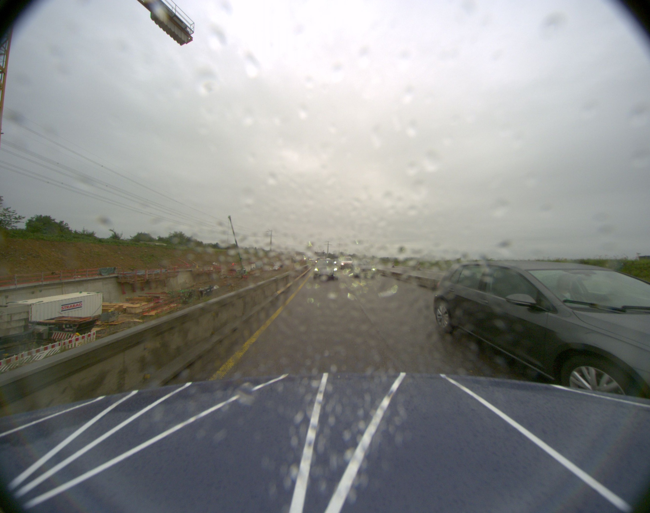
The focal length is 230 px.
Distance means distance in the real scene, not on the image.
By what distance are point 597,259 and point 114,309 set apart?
47503 millimetres

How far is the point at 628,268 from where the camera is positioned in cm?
1647

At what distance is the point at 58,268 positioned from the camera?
105 feet

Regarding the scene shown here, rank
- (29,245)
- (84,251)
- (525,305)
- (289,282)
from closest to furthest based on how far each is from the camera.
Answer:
(525,305), (289,282), (29,245), (84,251)

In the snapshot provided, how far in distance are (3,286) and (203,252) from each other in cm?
5650

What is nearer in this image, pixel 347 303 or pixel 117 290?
pixel 347 303

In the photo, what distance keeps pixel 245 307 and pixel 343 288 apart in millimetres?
7336

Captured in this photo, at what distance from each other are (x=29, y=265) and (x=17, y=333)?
23.2 metres

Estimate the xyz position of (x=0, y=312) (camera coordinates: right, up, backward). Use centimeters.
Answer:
(-2087, -343, -1461)

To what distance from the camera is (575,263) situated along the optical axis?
20.3 metres

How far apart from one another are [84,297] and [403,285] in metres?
32.0

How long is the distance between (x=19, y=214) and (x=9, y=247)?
59.9 ft

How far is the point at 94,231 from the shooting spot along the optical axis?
181 feet

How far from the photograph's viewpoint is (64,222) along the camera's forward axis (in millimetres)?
58314

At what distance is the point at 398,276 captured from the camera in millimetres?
16686

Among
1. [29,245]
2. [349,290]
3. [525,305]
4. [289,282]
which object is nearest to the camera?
[525,305]

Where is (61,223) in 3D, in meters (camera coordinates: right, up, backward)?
(-67.47, 9.00, -58.07)

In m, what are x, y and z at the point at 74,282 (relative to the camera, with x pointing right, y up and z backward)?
(-33.20, -3.14, -30.06)

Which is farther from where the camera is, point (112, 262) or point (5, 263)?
point (112, 262)

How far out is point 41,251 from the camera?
33.2 meters

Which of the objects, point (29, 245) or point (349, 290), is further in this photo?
point (29, 245)

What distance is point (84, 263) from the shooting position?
118 feet

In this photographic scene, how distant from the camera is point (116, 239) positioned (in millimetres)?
53727
